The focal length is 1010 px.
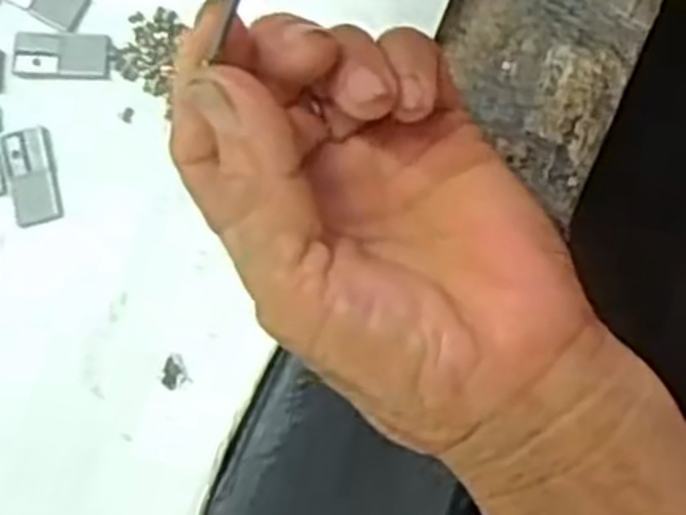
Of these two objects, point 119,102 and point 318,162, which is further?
point 119,102

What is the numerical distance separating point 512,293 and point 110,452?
0.13 m

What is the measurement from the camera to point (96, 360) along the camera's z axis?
29.1 cm

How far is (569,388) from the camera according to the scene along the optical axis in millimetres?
220

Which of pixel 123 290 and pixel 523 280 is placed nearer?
pixel 523 280

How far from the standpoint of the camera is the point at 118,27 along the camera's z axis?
0.987 ft

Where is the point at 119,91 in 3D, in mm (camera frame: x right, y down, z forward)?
(-66, -49, 299)

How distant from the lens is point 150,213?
29.4 centimetres

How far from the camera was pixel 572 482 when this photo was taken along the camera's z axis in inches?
8.71

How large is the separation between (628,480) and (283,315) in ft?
0.27

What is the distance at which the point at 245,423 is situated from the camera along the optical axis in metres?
0.27

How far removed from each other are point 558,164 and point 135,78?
0.418 feet

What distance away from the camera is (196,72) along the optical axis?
215 mm

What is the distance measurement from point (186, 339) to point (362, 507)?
6.8 centimetres

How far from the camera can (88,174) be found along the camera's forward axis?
0.973 ft

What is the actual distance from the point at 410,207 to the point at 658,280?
561 millimetres

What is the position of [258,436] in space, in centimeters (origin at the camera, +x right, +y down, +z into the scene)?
(-2.2, 4.6, 27.2)

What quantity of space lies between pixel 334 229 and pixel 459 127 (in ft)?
0.13

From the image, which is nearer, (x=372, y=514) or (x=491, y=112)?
(x=372, y=514)

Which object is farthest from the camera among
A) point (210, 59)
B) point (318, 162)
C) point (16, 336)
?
point (16, 336)

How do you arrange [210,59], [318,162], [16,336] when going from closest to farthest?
[210,59] < [318,162] < [16,336]

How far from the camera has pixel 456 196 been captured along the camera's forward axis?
238 mm

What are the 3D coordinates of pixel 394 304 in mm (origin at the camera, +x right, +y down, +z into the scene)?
(11, 10, 219)
